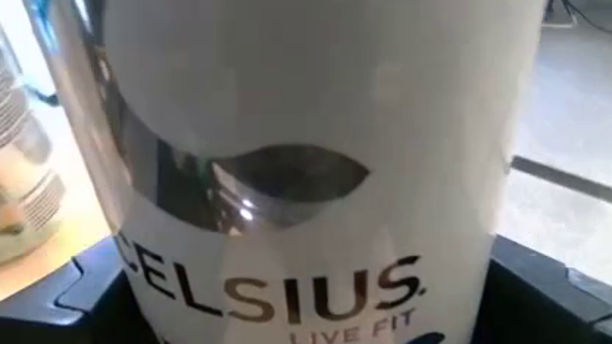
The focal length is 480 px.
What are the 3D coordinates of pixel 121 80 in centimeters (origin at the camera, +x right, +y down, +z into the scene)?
(-1.8, -0.9, 4.6)

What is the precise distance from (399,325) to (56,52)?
2.10 inches

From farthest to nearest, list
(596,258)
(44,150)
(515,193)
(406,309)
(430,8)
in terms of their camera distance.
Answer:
(515,193) → (596,258) → (44,150) → (406,309) → (430,8)

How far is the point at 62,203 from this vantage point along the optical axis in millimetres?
188

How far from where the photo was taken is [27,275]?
17.6 centimetres

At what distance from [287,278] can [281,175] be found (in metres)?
0.014

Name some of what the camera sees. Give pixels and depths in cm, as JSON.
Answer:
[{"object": "canned beverage", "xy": [303, 130], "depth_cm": 4.6}]

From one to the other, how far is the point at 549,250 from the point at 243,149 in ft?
5.257

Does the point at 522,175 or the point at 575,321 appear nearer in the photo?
the point at 575,321

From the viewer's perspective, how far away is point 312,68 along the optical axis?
0.141ft

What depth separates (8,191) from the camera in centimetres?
16.2

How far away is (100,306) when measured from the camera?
61 millimetres

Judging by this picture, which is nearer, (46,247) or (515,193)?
(46,247)

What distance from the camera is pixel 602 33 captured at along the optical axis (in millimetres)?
2427

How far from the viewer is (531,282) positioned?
0.075m

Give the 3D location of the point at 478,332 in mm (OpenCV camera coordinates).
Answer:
(30, 28, 88)

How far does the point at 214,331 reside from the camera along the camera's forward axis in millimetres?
63

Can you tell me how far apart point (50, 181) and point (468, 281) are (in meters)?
0.164
